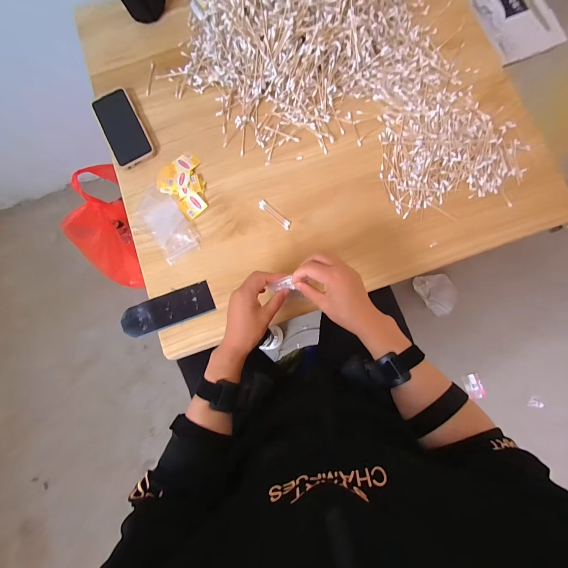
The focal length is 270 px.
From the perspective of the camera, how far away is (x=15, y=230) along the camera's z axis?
1.218 m

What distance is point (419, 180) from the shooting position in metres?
0.490

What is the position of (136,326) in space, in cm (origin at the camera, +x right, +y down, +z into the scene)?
(-26.9, 7.8, 49.0)

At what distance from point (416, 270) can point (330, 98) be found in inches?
14.53

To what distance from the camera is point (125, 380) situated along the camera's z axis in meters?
1.032

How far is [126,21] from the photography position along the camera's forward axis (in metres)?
0.585

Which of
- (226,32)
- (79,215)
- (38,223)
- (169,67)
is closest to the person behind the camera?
(226,32)

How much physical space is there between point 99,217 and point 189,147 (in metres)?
0.354

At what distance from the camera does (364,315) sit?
33.8 centimetres

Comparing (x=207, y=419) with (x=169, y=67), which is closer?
(x=207, y=419)

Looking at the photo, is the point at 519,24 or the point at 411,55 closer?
the point at 411,55

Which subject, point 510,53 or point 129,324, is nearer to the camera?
point 129,324

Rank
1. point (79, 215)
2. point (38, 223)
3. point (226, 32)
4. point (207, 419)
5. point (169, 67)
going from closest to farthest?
point (207, 419) → point (226, 32) → point (169, 67) → point (79, 215) → point (38, 223)

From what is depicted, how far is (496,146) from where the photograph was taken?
491 millimetres

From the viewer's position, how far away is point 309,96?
0.529m

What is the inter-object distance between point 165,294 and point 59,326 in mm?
1350

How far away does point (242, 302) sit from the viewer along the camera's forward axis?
36.1 centimetres

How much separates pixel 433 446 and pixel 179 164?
1.972 ft

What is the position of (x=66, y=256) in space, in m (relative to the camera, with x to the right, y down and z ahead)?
(-1.102, -0.141, 1.362)

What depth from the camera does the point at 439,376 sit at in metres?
0.325

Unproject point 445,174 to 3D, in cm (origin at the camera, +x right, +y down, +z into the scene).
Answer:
(29.4, -20.0, 48.9)

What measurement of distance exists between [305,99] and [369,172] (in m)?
0.194

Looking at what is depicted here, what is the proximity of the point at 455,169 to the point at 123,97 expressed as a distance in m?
0.668
